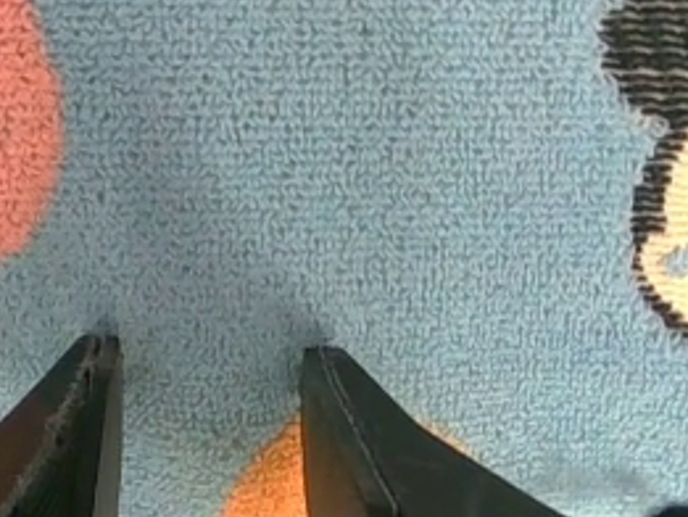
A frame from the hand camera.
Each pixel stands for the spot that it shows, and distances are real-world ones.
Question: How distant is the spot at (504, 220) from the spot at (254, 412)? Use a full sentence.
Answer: The distance of the spot at (254, 412) from the spot at (504, 220) is about 47 mm.

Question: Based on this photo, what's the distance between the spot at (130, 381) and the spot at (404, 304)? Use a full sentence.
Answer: In the real scene, the spot at (130, 381) and the spot at (404, 304) are separated by 42 mm, point to point.

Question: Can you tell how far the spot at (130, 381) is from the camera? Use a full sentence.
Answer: The camera is separated from the spot at (130, 381) by 152 mm.

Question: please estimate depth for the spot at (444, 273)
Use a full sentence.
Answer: The range from the camera to the spot at (444, 273) is 154 mm.

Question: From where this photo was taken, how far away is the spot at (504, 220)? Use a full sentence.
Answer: The depth of the spot at (504, 220) is 153 mm.

